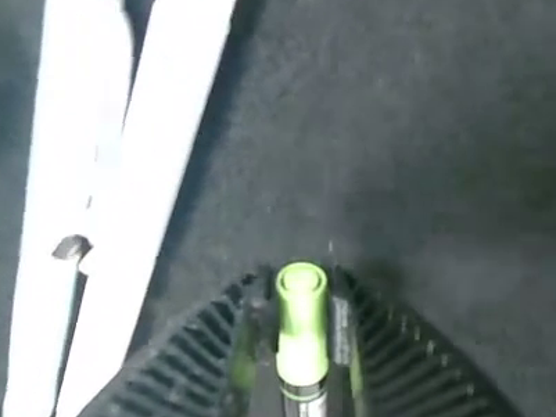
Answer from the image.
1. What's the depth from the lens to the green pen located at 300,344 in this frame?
About 5.1 in.
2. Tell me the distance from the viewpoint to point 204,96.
About 4.8 in.
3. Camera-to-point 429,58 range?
About 4.6 in.
